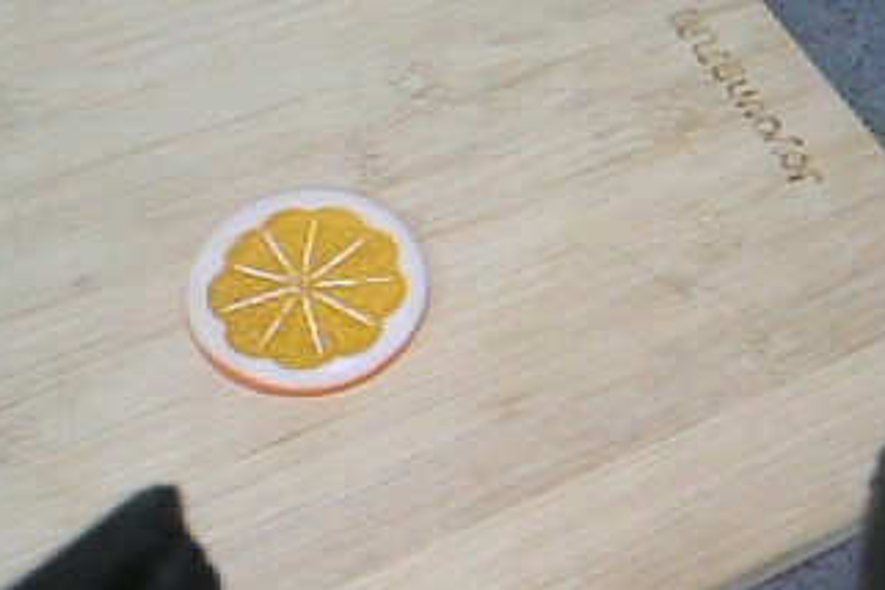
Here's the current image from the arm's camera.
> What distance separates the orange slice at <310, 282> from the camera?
Looks like 32.4 cm.
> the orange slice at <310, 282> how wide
I'd say 5.6 cm.
